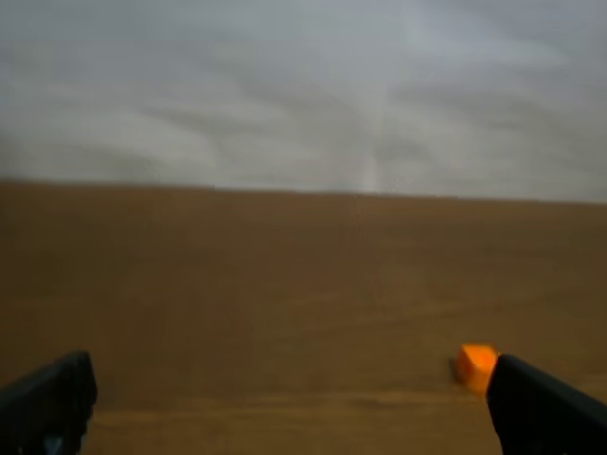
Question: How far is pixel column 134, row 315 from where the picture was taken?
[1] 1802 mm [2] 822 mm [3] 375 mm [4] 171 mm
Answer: [3]

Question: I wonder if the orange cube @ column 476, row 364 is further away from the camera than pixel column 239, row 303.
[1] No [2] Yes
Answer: [1]

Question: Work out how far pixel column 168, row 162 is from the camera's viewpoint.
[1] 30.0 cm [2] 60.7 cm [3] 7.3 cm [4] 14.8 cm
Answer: [2]

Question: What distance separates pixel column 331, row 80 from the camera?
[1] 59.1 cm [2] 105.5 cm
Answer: [1]

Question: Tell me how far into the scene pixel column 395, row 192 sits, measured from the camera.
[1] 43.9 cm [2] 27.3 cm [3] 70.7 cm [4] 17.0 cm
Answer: [3]

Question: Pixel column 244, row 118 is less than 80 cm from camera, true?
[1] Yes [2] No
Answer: [1]

